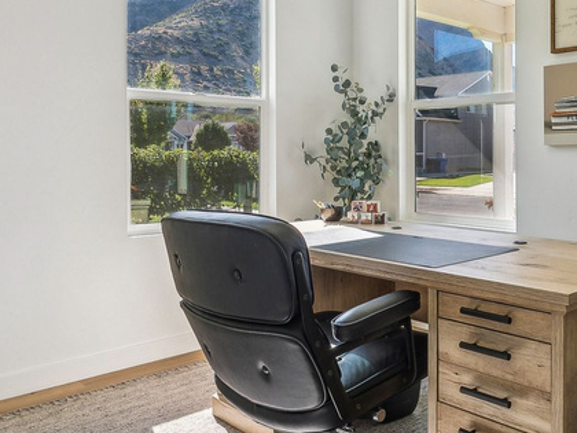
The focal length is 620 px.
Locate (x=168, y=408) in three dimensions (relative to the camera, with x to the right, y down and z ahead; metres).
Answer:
(-0.49, 0.84, 3.01)

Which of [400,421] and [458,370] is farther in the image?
[400,421]

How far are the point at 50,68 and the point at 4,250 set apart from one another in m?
0.88

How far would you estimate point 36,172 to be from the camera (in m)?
3.24

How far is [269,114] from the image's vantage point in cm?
399

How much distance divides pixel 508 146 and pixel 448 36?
33.0 inches

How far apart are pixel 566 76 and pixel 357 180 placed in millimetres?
1522

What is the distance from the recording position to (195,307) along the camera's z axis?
76.5 inches

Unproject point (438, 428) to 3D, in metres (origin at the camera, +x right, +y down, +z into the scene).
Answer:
(0.44, 0.61, 1.79)

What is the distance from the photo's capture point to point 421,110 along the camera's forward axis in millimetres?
3934

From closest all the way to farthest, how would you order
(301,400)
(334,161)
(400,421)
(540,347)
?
(540,347) < (301,400) < (400,421) < (334,161)

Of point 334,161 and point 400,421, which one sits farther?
point 334,161

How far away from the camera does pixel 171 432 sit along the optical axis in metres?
2.77

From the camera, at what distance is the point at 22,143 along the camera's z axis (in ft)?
10.5

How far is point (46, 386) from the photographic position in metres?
3.34

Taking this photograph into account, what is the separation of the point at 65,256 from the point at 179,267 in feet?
5.26

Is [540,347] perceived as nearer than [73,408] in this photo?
Yes

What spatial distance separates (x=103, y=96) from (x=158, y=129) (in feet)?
1.13

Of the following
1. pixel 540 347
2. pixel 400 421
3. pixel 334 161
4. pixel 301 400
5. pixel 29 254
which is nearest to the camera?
pixel 540 347

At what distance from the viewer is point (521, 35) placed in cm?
316

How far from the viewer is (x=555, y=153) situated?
305cm

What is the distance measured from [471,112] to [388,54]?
0.75 metres

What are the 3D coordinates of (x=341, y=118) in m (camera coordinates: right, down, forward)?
(0.39, -0.68, 4.28)
